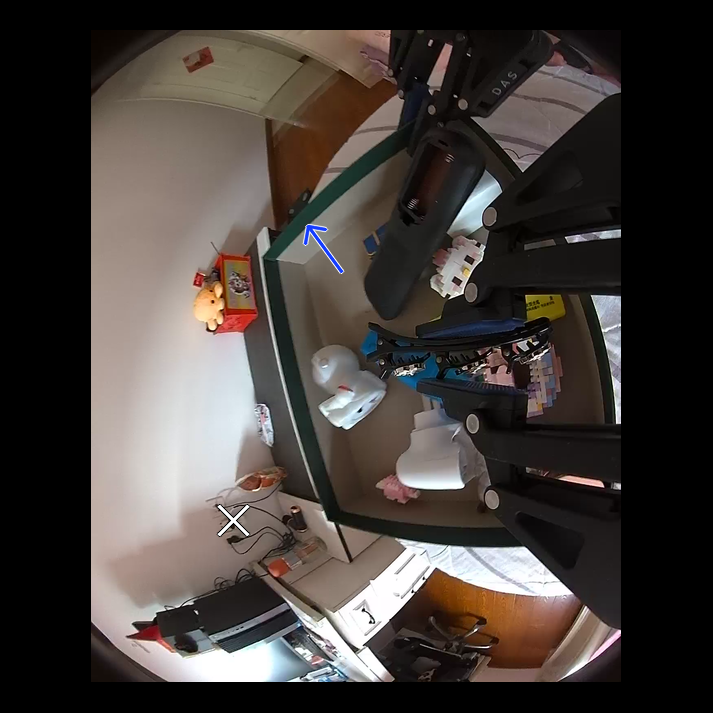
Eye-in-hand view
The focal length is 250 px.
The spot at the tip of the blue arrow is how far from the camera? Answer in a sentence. The spot at the tip of the blue arrow sits about 0.209 m away.
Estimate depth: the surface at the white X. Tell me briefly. Roughly 0.836 m.
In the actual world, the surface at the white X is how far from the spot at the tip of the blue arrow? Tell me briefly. Roughly 1.148 m.
